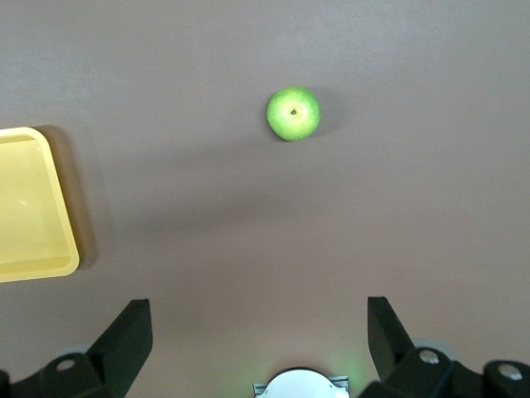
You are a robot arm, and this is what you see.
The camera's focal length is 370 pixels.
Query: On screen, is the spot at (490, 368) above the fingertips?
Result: no
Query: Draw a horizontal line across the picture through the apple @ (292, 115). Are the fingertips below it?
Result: yes
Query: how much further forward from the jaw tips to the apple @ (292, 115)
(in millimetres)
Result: 376 millimetres
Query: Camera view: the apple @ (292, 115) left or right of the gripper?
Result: right
